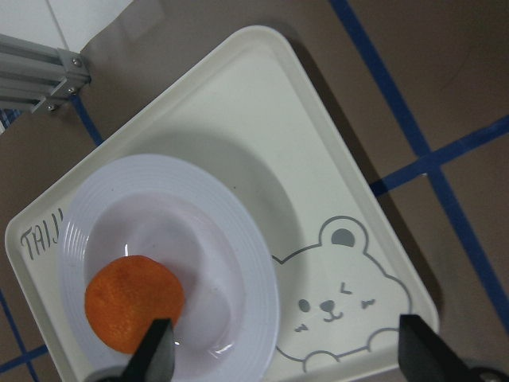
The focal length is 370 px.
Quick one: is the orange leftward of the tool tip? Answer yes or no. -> yes
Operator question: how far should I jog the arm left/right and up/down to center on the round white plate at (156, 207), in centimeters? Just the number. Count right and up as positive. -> (-9.9, 2.6)
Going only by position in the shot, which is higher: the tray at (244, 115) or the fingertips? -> the tray at (244, 115)
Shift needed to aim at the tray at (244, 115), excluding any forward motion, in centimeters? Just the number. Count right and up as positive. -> (-2.1, 10.1)
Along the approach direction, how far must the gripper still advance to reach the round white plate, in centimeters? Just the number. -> 16.4
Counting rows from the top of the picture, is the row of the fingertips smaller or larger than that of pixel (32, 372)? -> smaller
